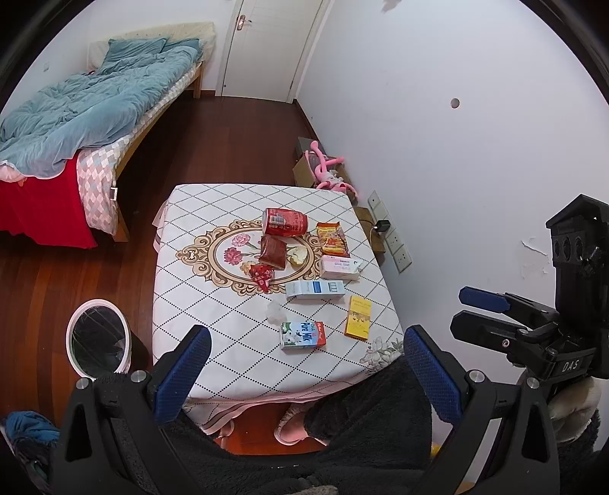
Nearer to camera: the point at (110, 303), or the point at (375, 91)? The point at (110, 303) is in front.
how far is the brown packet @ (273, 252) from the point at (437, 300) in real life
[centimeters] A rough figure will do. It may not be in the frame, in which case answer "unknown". About 65 cm, straight-line.
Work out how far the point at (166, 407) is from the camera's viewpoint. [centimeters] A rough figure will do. Maybe 6 cm.
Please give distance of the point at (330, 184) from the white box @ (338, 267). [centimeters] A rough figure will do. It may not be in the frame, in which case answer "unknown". Around 73 cm, point to point.
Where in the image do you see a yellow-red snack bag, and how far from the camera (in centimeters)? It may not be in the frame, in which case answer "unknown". (333, 239), 61 cm
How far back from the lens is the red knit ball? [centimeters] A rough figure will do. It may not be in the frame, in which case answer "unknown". unknown
